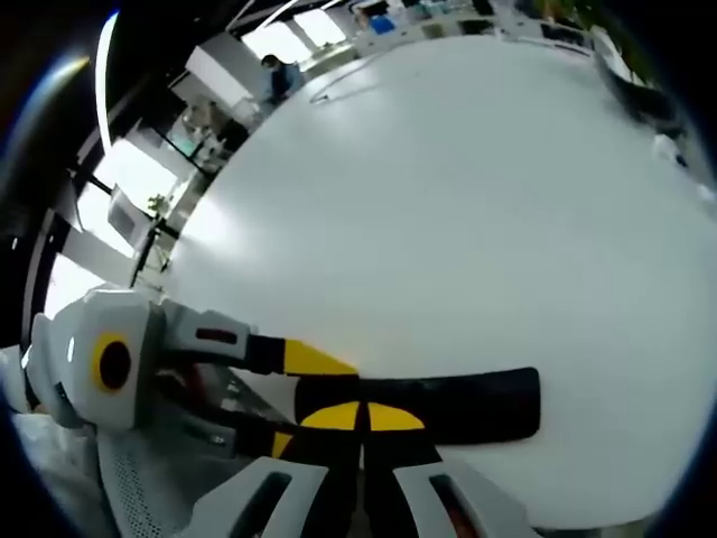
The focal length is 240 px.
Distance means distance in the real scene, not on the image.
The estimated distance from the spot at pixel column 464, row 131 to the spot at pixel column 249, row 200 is 36.8 cm.
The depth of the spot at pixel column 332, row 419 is 8.9 cm.
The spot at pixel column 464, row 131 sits 19.4 cm from the camera.
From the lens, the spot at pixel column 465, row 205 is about 16.2 cm away.
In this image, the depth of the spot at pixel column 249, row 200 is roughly 38.2 cm.
